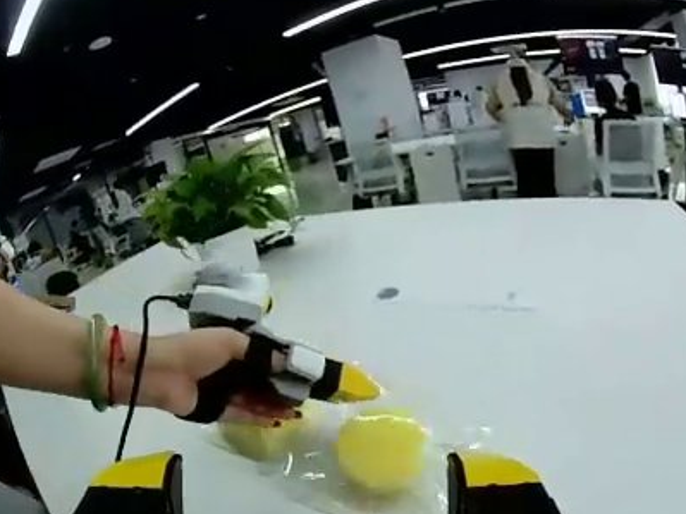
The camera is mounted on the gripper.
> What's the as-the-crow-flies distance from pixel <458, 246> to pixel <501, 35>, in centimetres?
Around 605.7 centimetres
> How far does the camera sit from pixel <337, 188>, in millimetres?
Around 5053 millimetres
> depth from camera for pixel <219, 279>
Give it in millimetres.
Around 305 millimetres
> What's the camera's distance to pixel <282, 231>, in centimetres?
Around 113.7 centimetres
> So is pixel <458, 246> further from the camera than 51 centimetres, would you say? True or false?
True
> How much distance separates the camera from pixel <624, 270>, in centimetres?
Around 48.2 centimetres
